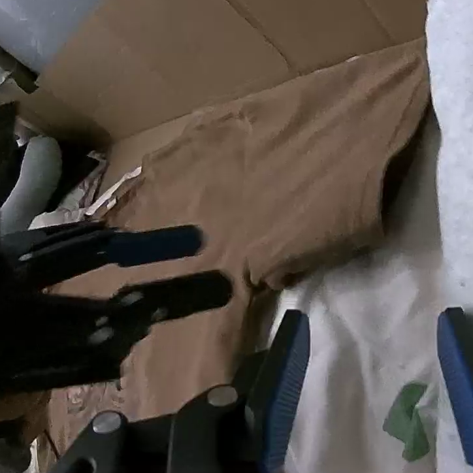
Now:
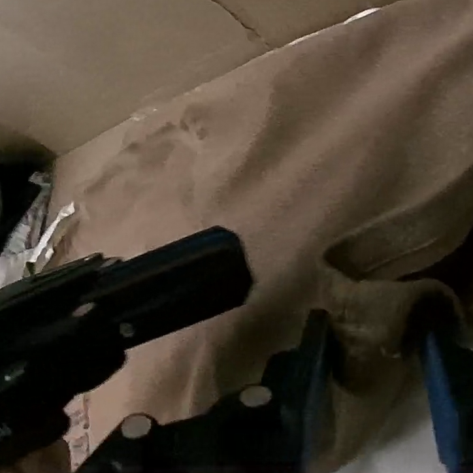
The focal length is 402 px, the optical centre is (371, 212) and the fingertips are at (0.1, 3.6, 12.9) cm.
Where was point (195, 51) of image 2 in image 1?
[249, 72]
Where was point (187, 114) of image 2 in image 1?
[245, 108]
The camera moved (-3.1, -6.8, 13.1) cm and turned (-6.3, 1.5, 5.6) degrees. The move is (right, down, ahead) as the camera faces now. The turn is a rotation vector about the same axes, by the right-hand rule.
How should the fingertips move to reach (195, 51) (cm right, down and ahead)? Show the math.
In image 1: (249, 72)
Lens distortion: too large to triangulate
Depth by eye ≈ 26.6 cm
Right of the camera ≈ -13.4 cm
Down from the camera ≈ -12.2 cm
From the fingertips = (right, down, depth) - fingertips = (-13.4, -12.2, 26.6) - (0.1, 3.6, 12.9) = (-13.5, -15.8, 13.7) cm
Is that point where the fingertips would close? no
